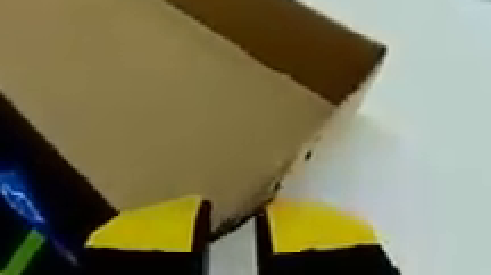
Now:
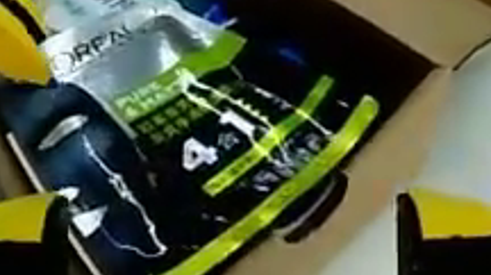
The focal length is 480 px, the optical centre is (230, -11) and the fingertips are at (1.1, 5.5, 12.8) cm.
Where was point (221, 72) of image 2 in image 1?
out of view
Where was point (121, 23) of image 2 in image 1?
out of view
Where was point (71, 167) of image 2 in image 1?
out of view
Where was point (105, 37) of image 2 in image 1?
out of view
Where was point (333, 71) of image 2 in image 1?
[45, 225]
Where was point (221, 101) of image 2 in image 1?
out of view
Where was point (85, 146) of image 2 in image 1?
out of view
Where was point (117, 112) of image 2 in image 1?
out of view
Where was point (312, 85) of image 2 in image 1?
[20, 240]
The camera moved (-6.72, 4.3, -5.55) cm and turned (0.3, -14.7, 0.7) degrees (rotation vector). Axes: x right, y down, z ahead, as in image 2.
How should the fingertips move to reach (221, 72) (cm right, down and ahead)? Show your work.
Match in image 1: out of view, so can't triangulate
Estimated depth ≈ 22.1 cm
Right of the camera = (x - centre x) * depth / focal length = (221 - 230) * 22.1 / 480 = -0.4 cm
Down from the camera = (y - centre y) * depth / focal length = (72 - (-11)) * 22.1 / 480 = 3.8 cm
Offset = (right, down, depth) - fingertips = (-0.4, 3.8, 22.1) - (1.1, 5.5, 12.8) = (-1.5, -1.7, 9.3) cm
If I closed now, would that point be between the fingertips? no
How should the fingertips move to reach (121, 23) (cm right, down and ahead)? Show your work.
Match in image 1: out of view, so can't triangulate
Estimated depth ≈ 26.8 cm
Right of the camera ≈ -6.2 cm
Down from the camera ≈ 2.0 cm
Offset = (right, down, depth) - fingertips = (-6.2, 2.0, 26.8) - (1.1, 5.5, 12.8) = (-7.3, -3.5, 14.0) cm
If I closed now, would that point be between the fingertips? no
